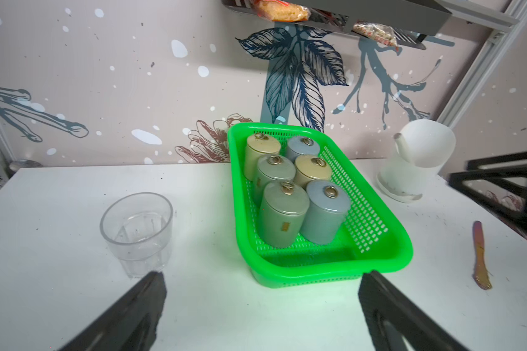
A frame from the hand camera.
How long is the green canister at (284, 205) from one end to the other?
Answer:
Roughly 10.7 cm at its longest.
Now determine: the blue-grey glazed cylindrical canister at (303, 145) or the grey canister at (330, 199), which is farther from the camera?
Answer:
That would be the blue-grey glazed cylindrical canister.
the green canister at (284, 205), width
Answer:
Probably around 7.3 cm.
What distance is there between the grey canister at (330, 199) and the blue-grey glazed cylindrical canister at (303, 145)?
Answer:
It comes to 16.5 cm.
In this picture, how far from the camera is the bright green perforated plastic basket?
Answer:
It's about 36.4 cm away.
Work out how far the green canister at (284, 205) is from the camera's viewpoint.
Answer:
The camera is 33.2 cm from the green canister at (284, 205).
